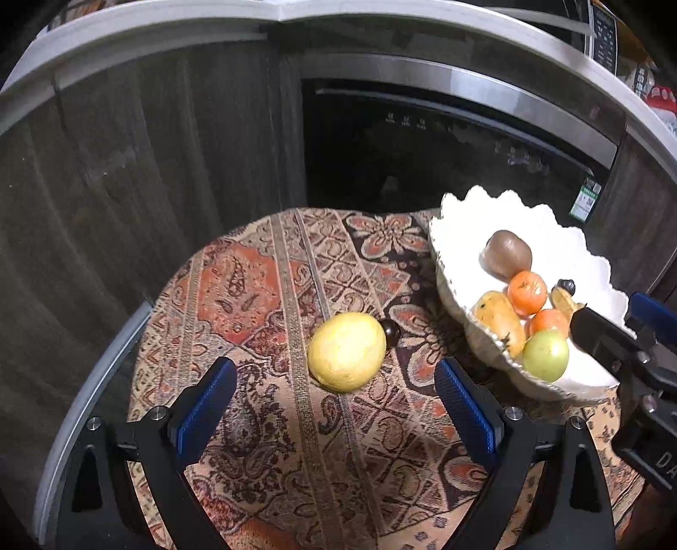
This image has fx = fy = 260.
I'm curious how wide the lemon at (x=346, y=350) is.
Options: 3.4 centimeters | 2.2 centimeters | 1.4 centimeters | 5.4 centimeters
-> 5.4 centimeters
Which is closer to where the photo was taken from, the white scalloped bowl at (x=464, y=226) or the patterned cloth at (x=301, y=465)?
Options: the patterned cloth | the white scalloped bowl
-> the patterned cloth
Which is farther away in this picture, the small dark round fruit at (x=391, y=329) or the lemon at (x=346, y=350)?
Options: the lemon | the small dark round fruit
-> the small dark round fruit
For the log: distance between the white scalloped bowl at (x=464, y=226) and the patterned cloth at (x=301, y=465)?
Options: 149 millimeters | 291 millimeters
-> 291 millimeters
